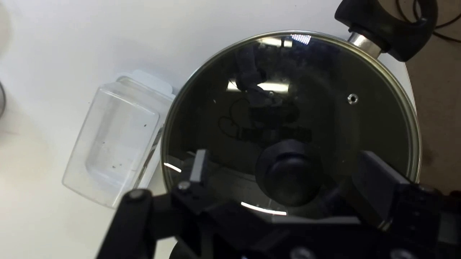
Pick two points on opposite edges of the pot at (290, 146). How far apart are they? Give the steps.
Physical size ≈ 22.3 cm
Edge pixels: (179, 92), (415, 112)
Apparent size = √((415 - 179)² + (112 - 92)²) = 237 px
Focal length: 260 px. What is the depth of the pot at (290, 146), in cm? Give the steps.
Depth = focal length · physical size / apparent size = 260 · 22.3 / 237 = 24.5 cm
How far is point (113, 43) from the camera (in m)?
0.364
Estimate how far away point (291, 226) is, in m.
0.094
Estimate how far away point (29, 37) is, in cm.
37.1
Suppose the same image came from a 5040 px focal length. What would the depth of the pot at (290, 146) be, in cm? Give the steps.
Depth = focal length · physical size / apparent size = 5040 · 22.3 / 237 = 474.2 cm
